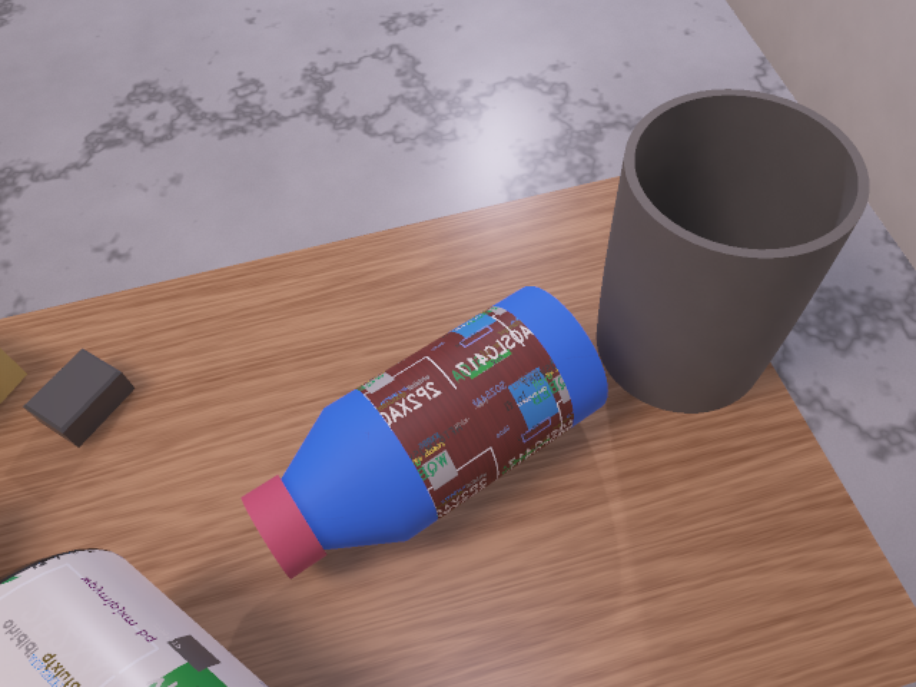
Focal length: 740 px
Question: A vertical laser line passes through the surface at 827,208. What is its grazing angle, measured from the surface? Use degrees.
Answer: About 0 deg

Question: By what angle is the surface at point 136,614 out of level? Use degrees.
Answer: About 56 deg

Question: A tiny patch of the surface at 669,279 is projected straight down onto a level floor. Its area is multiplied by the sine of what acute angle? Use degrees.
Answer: About 0 deg

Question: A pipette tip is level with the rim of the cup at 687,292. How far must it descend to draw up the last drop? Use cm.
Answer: About 8.9 cm

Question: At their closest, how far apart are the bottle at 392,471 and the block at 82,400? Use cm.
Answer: About 8.2 cm

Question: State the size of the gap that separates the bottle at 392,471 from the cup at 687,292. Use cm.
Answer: About 1.7 cm

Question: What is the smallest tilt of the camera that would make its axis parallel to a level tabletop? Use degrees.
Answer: About 57 deg

